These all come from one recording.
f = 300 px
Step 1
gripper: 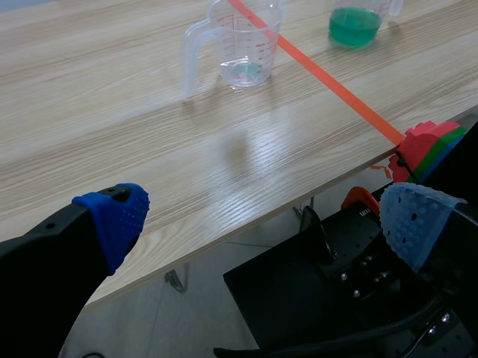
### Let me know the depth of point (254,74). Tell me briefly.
0.388 metres or so.

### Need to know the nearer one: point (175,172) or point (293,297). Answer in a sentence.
That's point (175,172).

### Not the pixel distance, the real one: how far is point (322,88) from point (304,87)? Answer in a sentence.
The distance is about 0.024 metres.

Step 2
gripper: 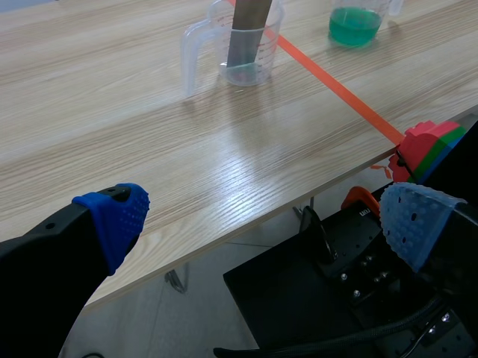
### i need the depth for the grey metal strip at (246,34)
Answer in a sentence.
I'd estimate 0.328 metres.

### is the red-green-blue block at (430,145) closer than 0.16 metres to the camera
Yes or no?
no

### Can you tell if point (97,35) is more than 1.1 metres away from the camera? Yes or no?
no

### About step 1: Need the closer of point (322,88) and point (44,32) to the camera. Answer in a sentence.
Point (322,88) is nearer.

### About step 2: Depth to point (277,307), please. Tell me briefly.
Approximately 0.457 metres.

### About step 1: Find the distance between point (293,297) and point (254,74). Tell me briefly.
~0.339 metres

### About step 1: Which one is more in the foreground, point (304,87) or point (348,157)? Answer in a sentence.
Point (348,157) is nearer.

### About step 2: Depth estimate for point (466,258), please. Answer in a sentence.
That's 0.077 metres.

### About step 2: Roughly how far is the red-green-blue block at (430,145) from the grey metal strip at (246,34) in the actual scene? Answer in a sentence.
It's about 0.228 metres.

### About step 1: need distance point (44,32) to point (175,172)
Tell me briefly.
Estimated: 0.395 metres.

